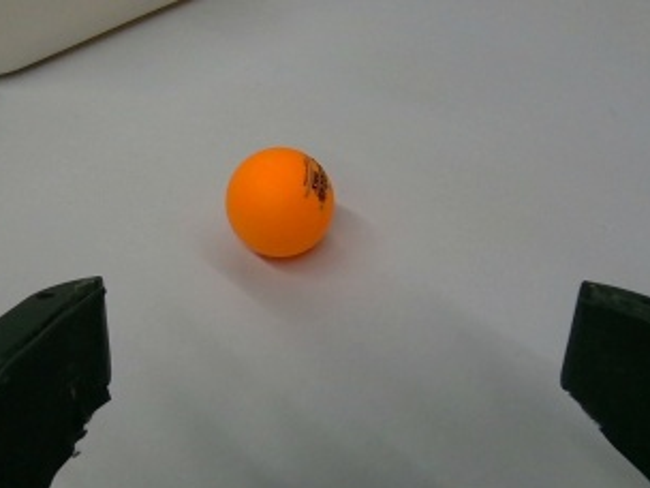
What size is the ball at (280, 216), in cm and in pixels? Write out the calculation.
Physical span ~ 3.9 cm
Edges: (280, 146), (280, 257)
Span in the image = 257 - 146 = 111 px
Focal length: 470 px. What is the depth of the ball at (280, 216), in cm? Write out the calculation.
Distance from the camera = focal length * physical span / span in the image = 470 * 3.9 / 111 = 16.5 cm
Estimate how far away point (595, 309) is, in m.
0.08
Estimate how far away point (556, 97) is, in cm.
23.7
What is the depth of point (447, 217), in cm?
18.9
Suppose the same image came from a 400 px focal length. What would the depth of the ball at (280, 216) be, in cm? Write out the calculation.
Distance from the camera = focal length * physical span / span in the image = 400 * 3.9 / 111 = 14.1 cm
